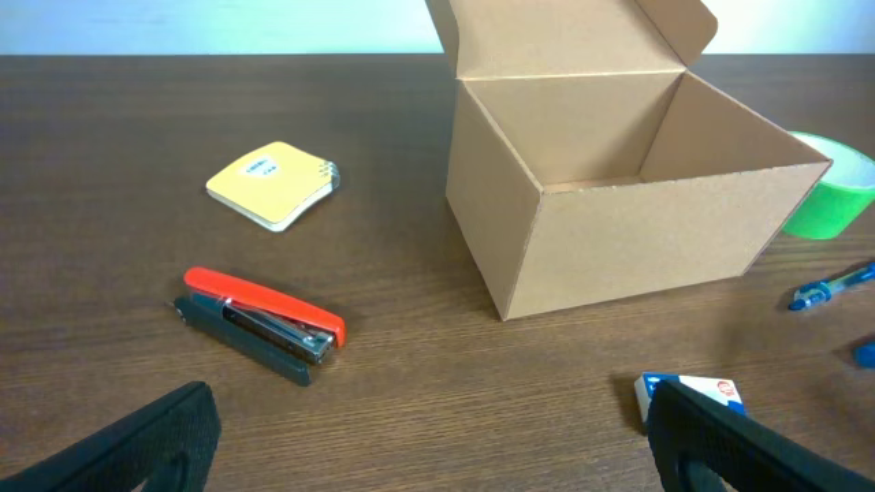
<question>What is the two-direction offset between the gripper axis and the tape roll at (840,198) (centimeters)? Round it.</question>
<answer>31 cm to the right, 4 cm down</answer>
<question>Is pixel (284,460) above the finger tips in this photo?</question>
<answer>Nope</answer>
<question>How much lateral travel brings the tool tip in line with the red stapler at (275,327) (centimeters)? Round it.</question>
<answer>9 cm to the left</answer>
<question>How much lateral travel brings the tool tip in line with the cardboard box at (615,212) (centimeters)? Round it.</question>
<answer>10 cm to the right</answer>
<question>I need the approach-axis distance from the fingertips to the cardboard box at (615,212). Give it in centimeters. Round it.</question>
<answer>15 cm</answer>
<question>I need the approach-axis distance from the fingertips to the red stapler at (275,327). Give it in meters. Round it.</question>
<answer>0.13 m</answer>
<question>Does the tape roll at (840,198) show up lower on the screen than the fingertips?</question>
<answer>Nope</answer>
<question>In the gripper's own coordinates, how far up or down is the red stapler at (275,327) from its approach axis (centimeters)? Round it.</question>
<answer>8 cm down</answer>
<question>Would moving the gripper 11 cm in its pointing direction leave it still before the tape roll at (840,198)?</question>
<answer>Yep</answer>
